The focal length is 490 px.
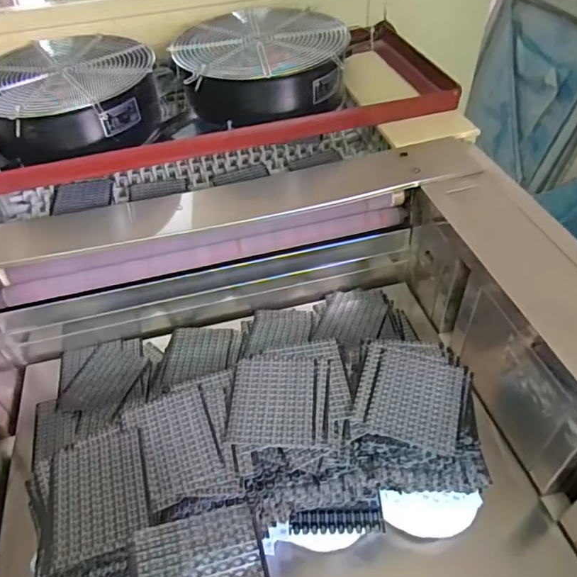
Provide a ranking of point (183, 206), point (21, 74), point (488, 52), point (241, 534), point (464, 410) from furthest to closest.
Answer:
point (488, 52), point (183, 206), point (21, 74), point (464, 410), point (241, 534)

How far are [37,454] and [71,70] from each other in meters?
0.631

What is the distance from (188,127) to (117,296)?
354mm

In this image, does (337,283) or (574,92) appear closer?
(337,283)

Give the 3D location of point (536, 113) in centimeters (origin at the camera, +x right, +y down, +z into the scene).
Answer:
(98.6, -69.6, 198.4)

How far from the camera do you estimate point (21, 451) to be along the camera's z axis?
28.69 inches

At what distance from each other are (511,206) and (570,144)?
4.481 ft

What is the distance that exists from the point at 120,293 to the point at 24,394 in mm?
222

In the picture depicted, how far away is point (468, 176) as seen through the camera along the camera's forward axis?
0.779 metres

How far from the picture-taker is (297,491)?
0.543m

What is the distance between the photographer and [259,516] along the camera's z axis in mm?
526

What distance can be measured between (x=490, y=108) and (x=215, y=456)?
2105mm

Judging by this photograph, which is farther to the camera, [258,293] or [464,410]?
[258,293]

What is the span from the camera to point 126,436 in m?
0.565

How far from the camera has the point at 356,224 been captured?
2.671 feet

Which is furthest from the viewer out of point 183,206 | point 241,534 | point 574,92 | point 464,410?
point 574,92

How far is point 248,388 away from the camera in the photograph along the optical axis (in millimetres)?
596

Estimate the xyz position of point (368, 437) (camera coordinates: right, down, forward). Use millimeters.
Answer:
(91, 170, 562)

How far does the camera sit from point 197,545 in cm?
40.0

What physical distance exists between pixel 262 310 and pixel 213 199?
0.308 meters

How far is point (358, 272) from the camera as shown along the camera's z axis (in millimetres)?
946

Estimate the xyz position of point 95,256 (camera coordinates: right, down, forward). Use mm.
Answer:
(-298, -50, 751)
